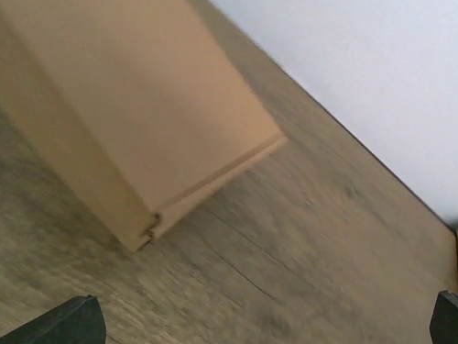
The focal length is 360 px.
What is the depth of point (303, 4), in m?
0.411
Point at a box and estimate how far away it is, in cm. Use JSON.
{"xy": [93, 54], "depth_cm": 20.8}
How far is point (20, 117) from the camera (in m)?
0.219
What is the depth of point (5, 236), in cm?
19.9
